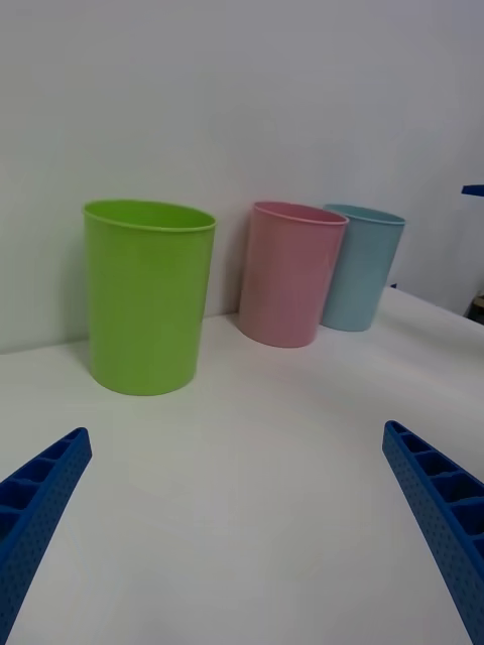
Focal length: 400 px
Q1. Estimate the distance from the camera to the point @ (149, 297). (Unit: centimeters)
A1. 44.4

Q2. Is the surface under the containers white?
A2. Yes, it is white.

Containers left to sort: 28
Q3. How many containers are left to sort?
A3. There are 28 containers left to sort.

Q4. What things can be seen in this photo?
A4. Three coloured tapered containers stand on a white surface by a pale wall, with two blue gripper fingers at the edges.

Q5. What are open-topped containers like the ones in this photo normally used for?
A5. Holding things, such as waste

